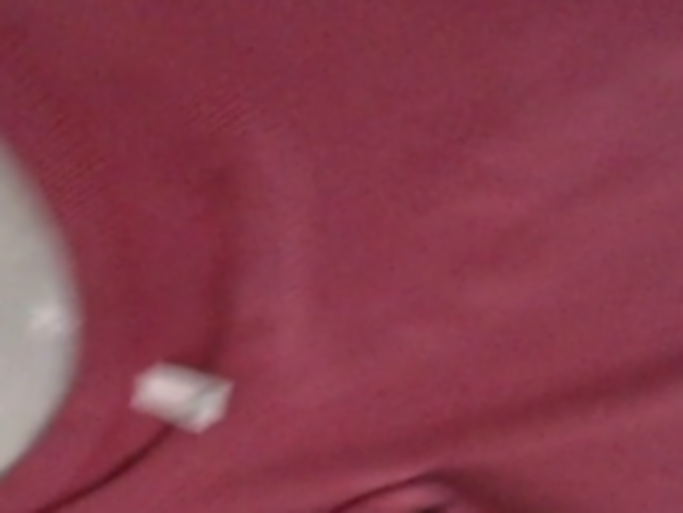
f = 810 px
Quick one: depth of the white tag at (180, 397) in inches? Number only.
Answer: 7.8
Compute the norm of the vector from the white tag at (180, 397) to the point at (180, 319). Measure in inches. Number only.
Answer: 0.9
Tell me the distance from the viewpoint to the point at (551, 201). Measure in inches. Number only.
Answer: 7.6
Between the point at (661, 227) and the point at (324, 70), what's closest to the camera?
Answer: point at (324, 70)
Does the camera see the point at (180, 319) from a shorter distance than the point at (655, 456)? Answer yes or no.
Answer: yes
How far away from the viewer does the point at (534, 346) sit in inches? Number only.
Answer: 8.3
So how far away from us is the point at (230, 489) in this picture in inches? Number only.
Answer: 8.4
